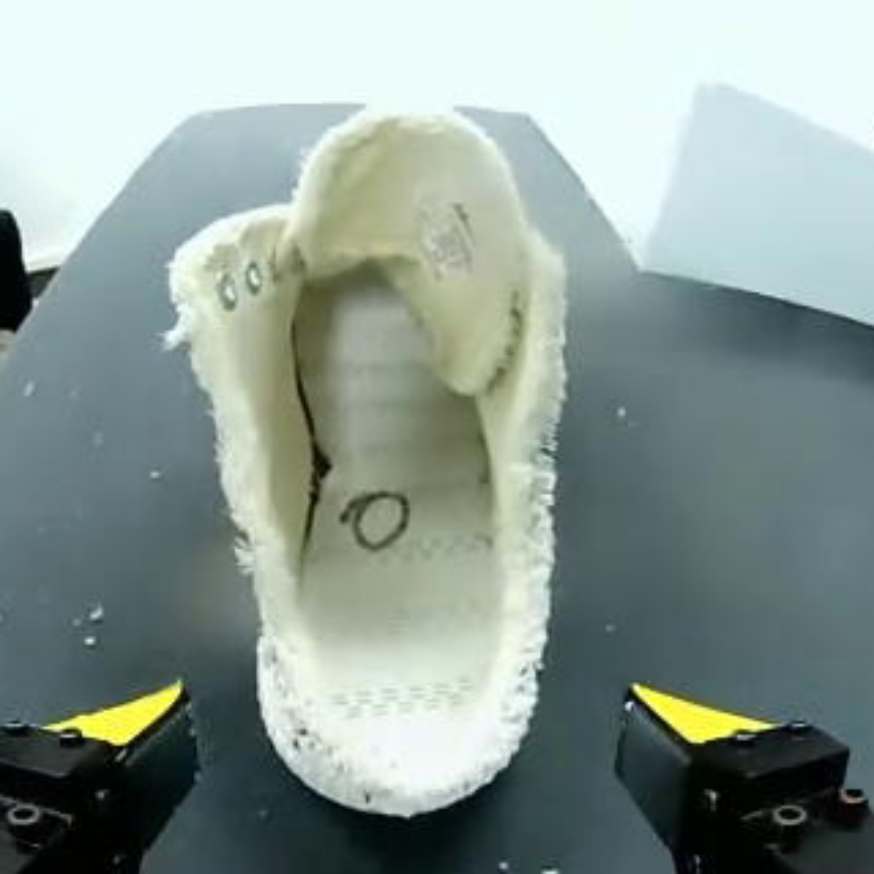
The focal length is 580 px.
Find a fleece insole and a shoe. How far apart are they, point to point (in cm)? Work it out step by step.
Fleece insole: at (400, 585), depth ≈ 17.7 cm
Shoe: at (400, 217), depth ≈ 15.4 cm
Difference across the image ≈ 10.9 cm
Depth difference = 17.7 − 15.4 = 2.3 cm
Total distance = √(difference across the image² + depth difference²) = √(10.9² + 2.3²) = 11.1 cm
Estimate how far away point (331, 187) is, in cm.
14.0
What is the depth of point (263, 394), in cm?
15.3
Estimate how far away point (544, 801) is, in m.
0.149
